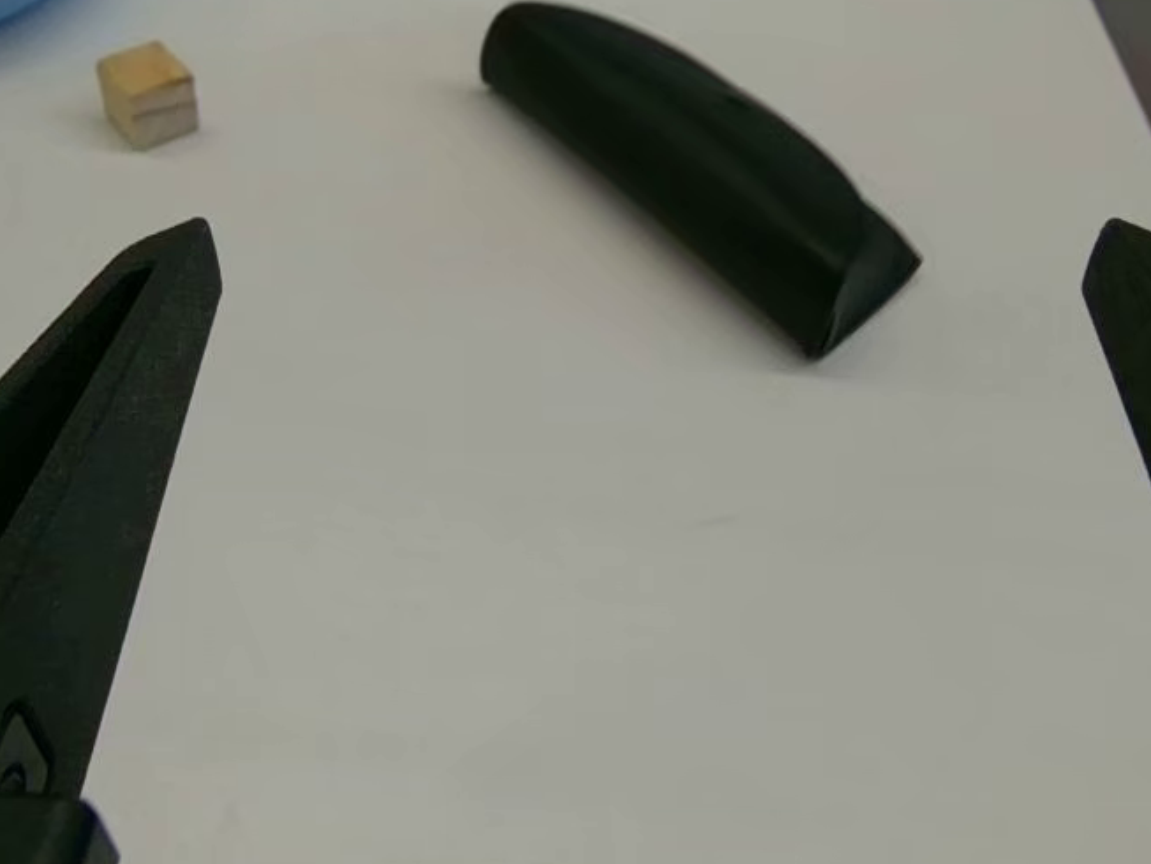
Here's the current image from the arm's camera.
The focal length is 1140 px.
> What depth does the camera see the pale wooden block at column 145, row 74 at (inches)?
16.1 in.
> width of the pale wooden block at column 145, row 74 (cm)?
3.2 cm.
